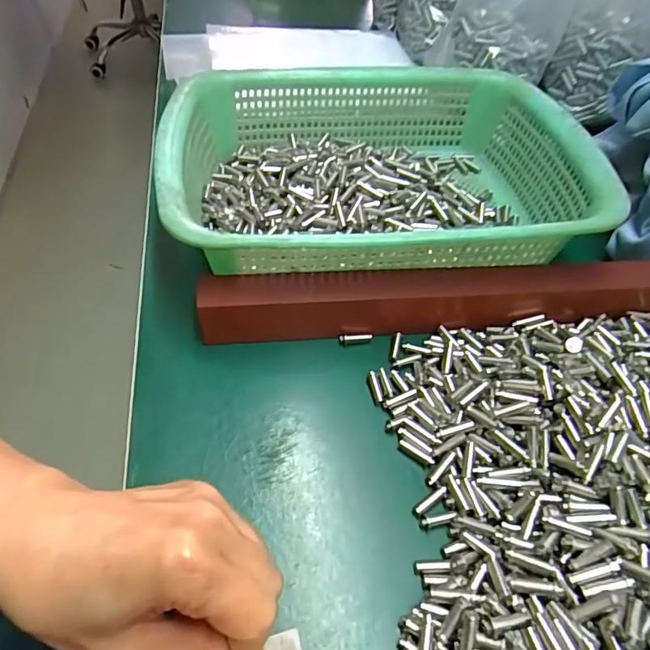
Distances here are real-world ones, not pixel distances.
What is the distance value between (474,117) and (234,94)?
0.696 feet

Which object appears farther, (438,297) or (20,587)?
(438,297)

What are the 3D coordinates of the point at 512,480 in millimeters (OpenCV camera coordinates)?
(95, 79, 235)

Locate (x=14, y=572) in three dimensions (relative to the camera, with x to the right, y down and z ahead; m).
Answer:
(-0.109, 0.087, 0.162)

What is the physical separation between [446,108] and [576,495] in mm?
336

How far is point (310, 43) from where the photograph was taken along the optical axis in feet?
1.813

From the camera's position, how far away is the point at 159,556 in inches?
6.20

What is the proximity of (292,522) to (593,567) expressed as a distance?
136 mm

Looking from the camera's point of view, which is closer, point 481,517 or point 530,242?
point 481,517

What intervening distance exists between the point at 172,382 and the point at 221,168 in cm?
20.6

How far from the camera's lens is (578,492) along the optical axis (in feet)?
0.740

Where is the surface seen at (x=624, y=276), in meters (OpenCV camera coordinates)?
(0.203, -0.033, 0.314)

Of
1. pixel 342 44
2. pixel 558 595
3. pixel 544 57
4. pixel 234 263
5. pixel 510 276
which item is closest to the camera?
pixel 558 595

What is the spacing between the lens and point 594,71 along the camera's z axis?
46.5 cm

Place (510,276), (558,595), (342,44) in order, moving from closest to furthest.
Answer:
(558,595), (510,276), (342,44)

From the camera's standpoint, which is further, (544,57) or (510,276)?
(544,57)

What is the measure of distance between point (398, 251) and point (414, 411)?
0.319 feet

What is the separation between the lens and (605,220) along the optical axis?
0.908 feet

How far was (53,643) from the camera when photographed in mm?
163

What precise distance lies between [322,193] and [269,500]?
0.213 metres

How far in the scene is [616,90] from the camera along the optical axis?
1.333ft

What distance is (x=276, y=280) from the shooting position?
0.289 m

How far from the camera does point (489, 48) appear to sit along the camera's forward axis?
45.2 cm
